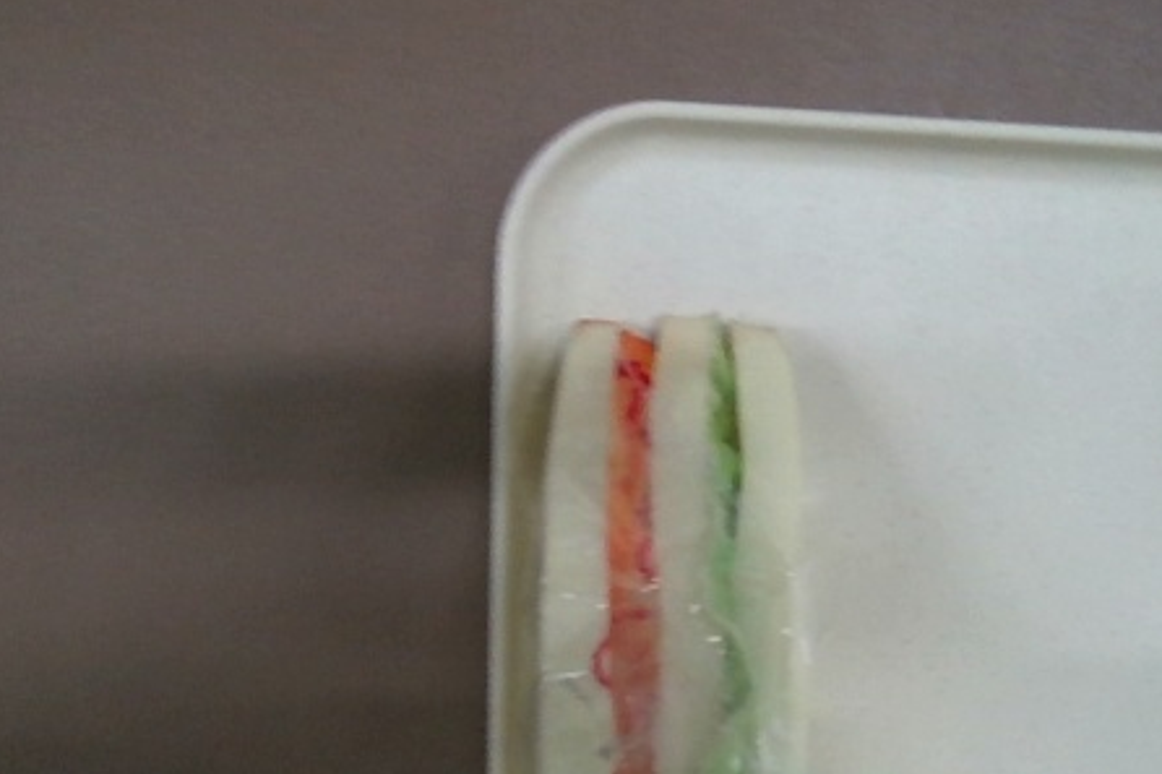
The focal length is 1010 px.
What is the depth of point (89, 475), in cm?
24.5
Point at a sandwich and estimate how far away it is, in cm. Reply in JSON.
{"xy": [670, 694], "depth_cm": 14.8}
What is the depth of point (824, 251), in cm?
22.6
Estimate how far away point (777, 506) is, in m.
0.16
